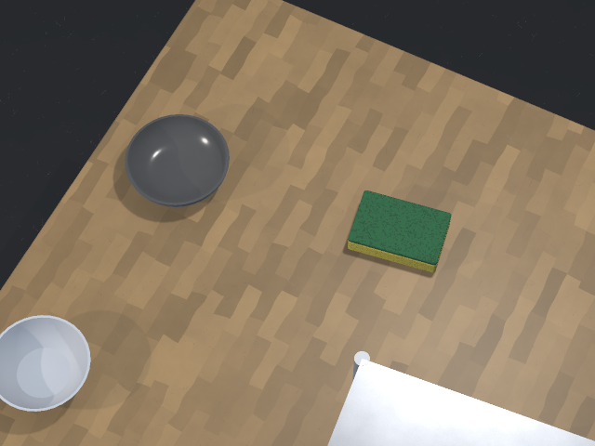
Can you tell if the sponge located at <399, 230> is closer to the camera than pixel <106, 107>? Yes or no? Answer: yes
What distance separates pixel <77, 339> from the camera? Give it in feet. Answer: 5.5 feet
How far is pixel <2, 335> from where the picture was taken? Give it in feet. Answer: 5.5 feet
